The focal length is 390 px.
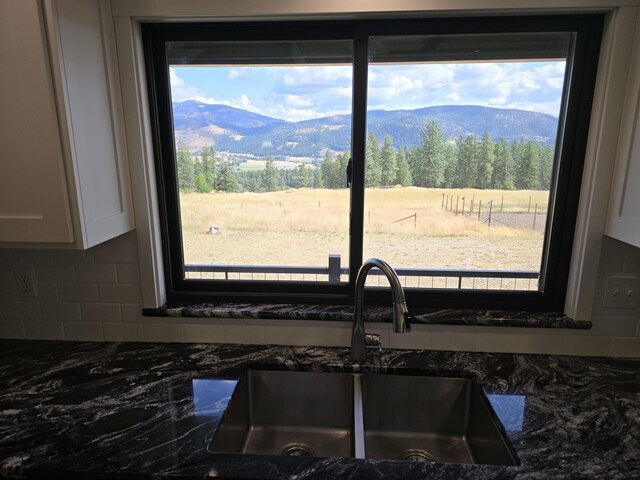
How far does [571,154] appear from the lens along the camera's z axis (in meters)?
1.39

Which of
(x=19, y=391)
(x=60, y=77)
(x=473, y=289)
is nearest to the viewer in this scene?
(x=60, y=77)

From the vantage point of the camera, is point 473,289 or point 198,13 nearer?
point 198,13

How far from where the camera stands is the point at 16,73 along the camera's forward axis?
106cm

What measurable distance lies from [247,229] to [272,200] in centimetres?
16

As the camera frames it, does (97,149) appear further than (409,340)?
No

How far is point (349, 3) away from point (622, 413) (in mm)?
1497

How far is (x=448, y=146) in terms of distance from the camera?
1445 mm

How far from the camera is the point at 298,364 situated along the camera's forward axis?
1.41 m

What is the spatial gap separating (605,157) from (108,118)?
1.66 m

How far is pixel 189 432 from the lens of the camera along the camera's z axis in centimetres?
109

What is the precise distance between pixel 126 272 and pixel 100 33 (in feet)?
2.73

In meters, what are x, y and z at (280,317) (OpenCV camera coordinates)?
(-0.15, 0.30, 1.52)

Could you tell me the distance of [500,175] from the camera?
1.45 metres

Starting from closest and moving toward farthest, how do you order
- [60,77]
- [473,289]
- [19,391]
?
[60,77] → [19,391] → [473,289]

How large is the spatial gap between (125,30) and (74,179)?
22.4 inches

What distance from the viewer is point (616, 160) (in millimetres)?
1302

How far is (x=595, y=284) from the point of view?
1.41 meters

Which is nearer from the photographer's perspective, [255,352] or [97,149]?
[97,149]

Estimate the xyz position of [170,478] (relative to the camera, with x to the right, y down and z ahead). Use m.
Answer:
(-0.35, 0.56, 0.93)

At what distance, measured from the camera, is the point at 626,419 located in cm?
112

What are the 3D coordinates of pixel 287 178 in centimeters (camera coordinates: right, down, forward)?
(-13, -24, 153)

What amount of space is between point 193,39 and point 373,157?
0.78 meters
